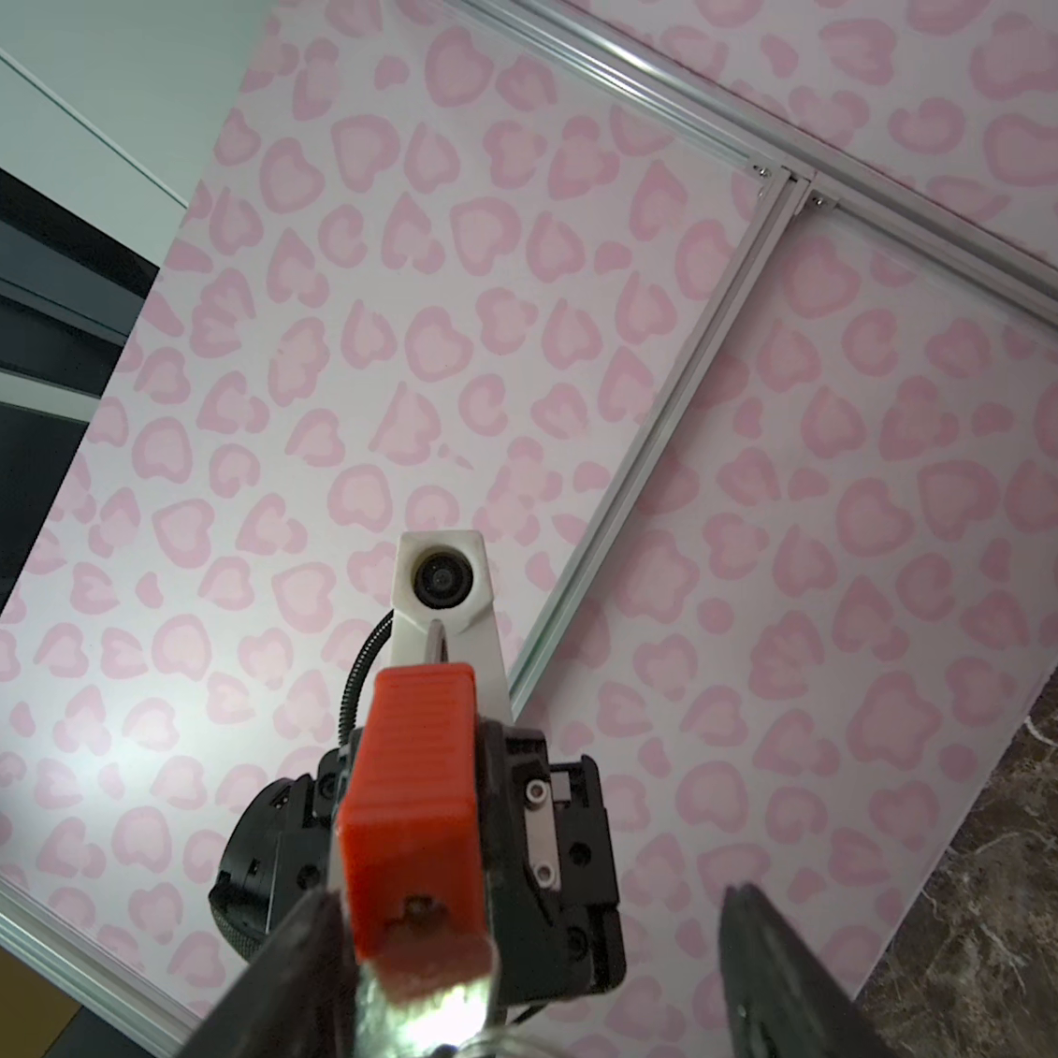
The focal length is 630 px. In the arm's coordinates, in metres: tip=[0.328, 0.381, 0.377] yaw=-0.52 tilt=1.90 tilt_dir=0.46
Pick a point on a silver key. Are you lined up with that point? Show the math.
Silver key: at (413, 1030)
Spot straight below the gripper: (521, 924)
Gap right in the picture ≈ -0.020 m
Gap up in the picture ≈ 0.001 m
Picture right, in the arm's axes = (cos(yaw), sin(yaw)) = (cos(-0.52), sin(-0.52)) = (0.868, -0.497)
Picture up, in the arm's axes = (-sin(yaw), cos(yaw)) = (0.497, 0.868)
Move = gap right * picture right + gap up * picture up = -0.020 * (0.868, -0.497) + 0.001 * (0.497, 0.868) = (-0.017, 0.011) m
Goal = tip + move = (0.328, 0.381) + (-0.017, 0.011) = (0.311, 0.392) m
Length of the move = sqrt((-0.017)^2 + 0.011^2) = 0.02025 m
Lined up (within 0.02 m)? 0.02025 >= 0.02, so no
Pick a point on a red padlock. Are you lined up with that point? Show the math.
Red padlock: at (417, 807)
Spot straight below the gripper: (521, 924)
Gap right in the picture ≈ 0.006 m (measured parallel to the ground, though from here the point appears left of the landing spot)
Gap up in the picture ≈ -0.005 m (measured parallel to the ground, though from here the point appears above the landing spot)
Picture right, in the arm's axes = (cos(yaw), sin(yaw)) = (cos(-0.52), sin(-0.52)) = (0.868, -0.497)
Picture up, in the arm's axes = (-sin(yaw), cos(yaw)) = (0.497, 0.868)
Move = gap right * picture right + gap up * picture up = 0.006 * (0.868, -0.497) + (-0.005) * (0.497, 0.868) = (0.003, -0.007) m
Goal = tip + move = (0.328, 0.381) + (0.003, -0.007) = (0.331, 0.374) m
Length of the move = sqrt(0.003^2 + (-0.007)^2) = 0.008 m
Lined up (within 0.02 m)? 0.008 < 0.02, so yes
